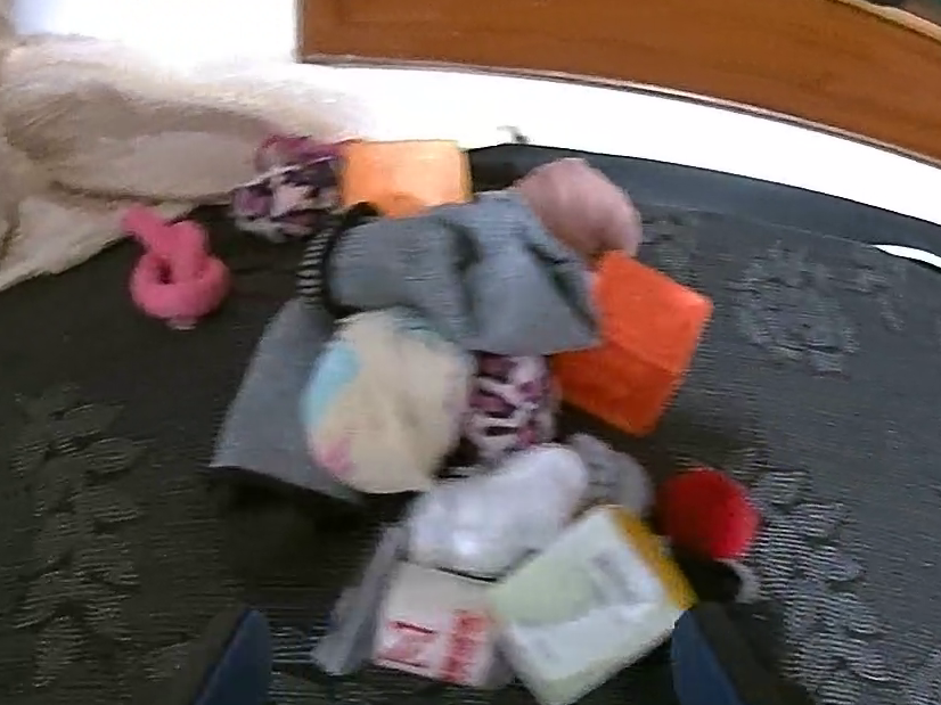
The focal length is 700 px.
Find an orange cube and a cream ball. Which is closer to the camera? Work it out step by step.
Orange cube: at (629, 346), depth ≈ 27.9 cm
Cream ball: at (386, 404), depth ≈ 23.2 cm
Comparison: 23.2 < 27.9
Closer to the camera: cream ball
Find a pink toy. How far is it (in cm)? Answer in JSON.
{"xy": [173, 276], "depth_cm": 30.6}
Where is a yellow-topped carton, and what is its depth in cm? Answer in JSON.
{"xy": [589, 603], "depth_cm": 20.4}
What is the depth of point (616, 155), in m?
0.437
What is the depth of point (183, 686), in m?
0.087
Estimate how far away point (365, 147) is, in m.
0.296
